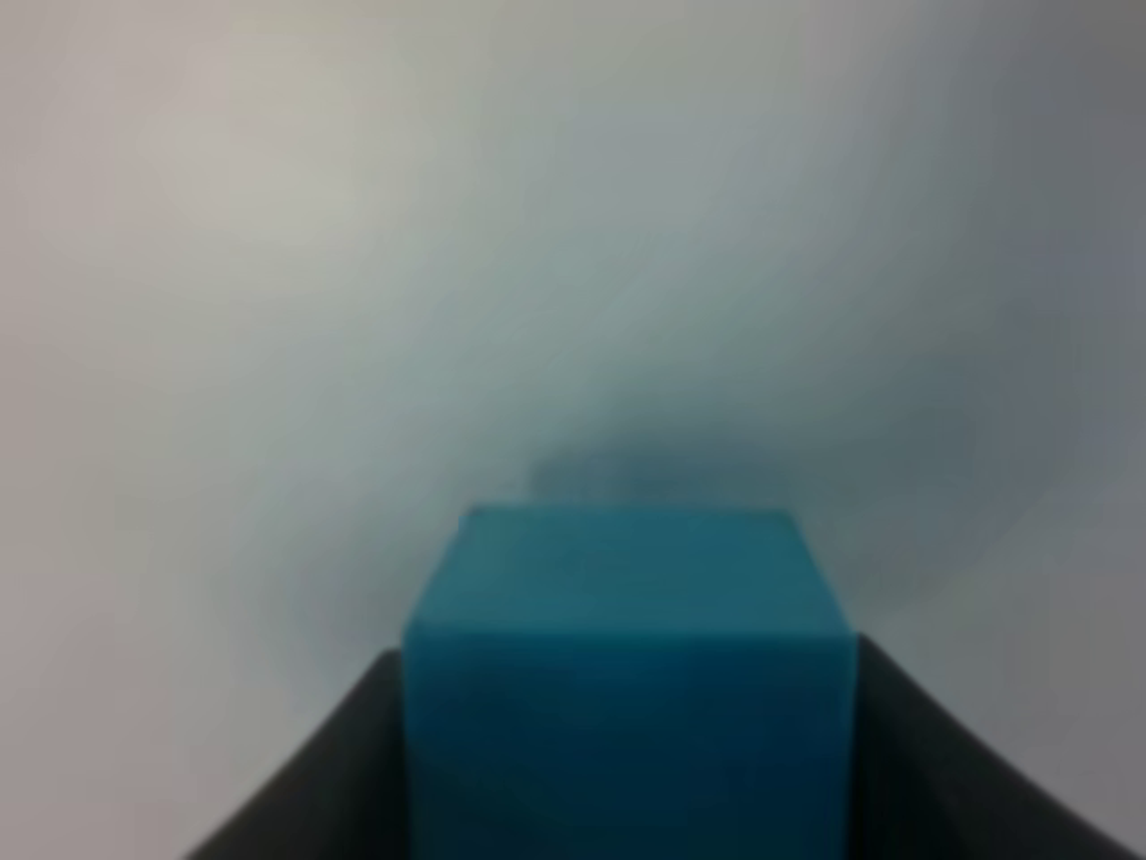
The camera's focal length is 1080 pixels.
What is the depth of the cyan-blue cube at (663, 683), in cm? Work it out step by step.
Real span: about 4.4 cm
Endpoints: (403, 683), (853, 683)
Span in the image = 853 - 403 = 450 px
Distance from the camera = focal length * real span / span in the image = 1080 * 4.4 / 450 = 10.6 cm
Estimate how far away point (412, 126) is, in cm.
13.6
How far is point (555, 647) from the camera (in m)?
0.10
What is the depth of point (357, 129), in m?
0.14
